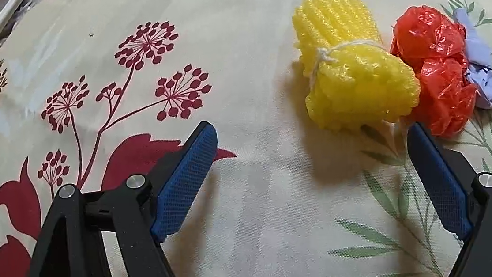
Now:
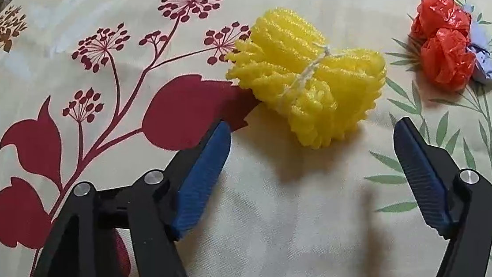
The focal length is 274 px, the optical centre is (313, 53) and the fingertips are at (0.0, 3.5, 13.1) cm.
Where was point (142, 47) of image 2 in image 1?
[98, 103]
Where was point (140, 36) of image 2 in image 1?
[97, 90]
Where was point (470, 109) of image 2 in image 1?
[473, 145]
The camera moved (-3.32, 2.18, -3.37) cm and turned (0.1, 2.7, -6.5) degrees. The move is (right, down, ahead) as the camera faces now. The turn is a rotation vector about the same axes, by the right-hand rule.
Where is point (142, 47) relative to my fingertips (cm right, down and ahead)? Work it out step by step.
Match in image 1: (98, 103)
Lens distortion: too large to triangulate
Depth: about 16.9 cm
Right of the camera: about -12.3 cm
Down from the camera: about -0.4 cm
Offset = (right, down, depth) - fingertips = (-12.3, -0.4, 16.9) - (0.0, 3.5, 13.1) = (-12.3, -3.9, 3.8) cm
If I closed now, would that point be between the fingertips? no
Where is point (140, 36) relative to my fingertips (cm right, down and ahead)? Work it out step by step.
Match in image 1: (97, 90)
Lens distortion: too large to triangulate
Depth: about 17.6 cm
Right of the camera: about -13.1 cm
Down from the camera: about -1.3 cm
Offset = (right, down, depth) - fingertips = (-13.1, -1.3, 17.6) - (0.0, 3.5, 13.1) = (-13.1, -4.8, 4.5) cm
If I closed now, would that point be between the fingertips? no
